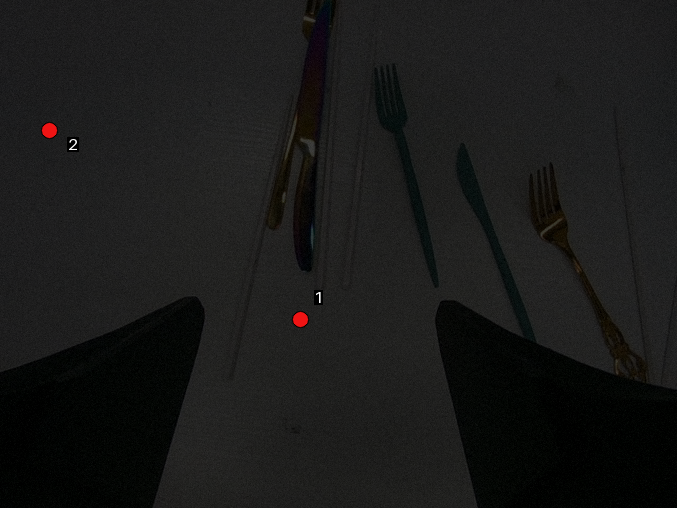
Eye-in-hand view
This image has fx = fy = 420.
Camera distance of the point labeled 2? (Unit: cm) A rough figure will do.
32
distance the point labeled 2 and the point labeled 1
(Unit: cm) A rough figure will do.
25
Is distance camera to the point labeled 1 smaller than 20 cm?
No.
